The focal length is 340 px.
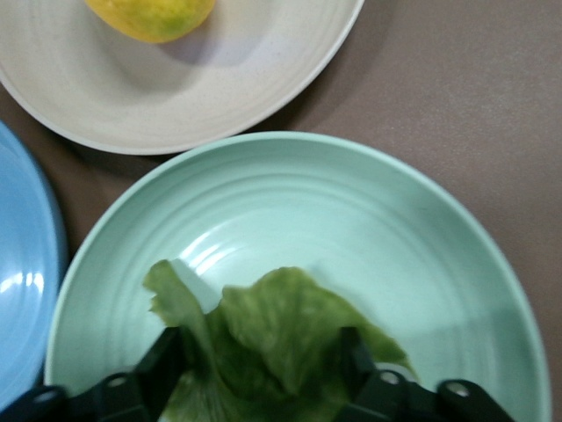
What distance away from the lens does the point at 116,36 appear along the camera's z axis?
18.3 cm

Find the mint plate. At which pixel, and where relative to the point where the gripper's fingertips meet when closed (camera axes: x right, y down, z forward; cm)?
(351,201), offset (4.0, -6.4, -1.8)

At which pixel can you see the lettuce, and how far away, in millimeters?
[282, 325], 144 millimeters

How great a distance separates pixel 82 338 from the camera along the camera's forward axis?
146 mm

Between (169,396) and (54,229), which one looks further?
(54,229)

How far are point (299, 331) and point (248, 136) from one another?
0.275 ft

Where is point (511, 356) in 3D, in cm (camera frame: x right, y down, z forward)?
(8.7, 5.5, 12.9)

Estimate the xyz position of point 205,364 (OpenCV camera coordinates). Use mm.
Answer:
(-33, 64, 143)

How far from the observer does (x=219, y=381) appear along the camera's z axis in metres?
0.140

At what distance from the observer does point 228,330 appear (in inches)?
5.79

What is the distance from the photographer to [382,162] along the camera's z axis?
0.134 m

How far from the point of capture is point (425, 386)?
14.0 cm

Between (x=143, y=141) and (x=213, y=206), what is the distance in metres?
0.045

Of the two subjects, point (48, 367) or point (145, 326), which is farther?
point (145, 326)

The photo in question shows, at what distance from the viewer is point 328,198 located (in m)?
0.148

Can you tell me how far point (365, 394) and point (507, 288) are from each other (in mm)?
75

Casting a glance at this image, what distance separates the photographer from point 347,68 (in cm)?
16.1
